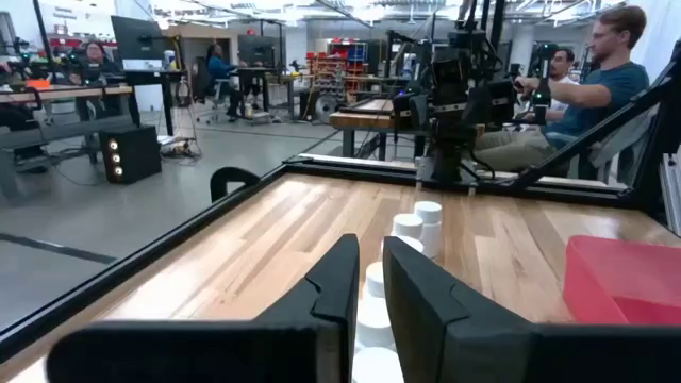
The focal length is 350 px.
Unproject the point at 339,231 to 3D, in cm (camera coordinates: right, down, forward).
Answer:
(-0.5, 5.8, 54.6)

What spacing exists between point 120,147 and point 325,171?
3.08m

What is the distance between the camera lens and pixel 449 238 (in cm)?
52.9

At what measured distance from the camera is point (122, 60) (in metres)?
3.86

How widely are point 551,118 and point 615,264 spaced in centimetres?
194.4

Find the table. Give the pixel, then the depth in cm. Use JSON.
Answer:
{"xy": [511, 236], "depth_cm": 53.6}

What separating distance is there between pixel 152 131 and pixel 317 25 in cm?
292.5

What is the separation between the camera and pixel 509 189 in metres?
0.71

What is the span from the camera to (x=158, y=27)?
427.8 cm

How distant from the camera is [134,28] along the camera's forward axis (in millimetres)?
3991

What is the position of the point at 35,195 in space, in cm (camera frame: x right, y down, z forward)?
(-262.8, 0.5, 291.2)

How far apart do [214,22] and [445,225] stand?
5.57 metres

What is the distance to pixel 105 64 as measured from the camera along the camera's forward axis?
3835 millimetres

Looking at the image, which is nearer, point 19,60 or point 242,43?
point 19,60

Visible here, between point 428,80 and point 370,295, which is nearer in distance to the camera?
point 370,295

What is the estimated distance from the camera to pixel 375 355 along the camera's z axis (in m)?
0.31

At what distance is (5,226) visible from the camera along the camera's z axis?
2.39 m
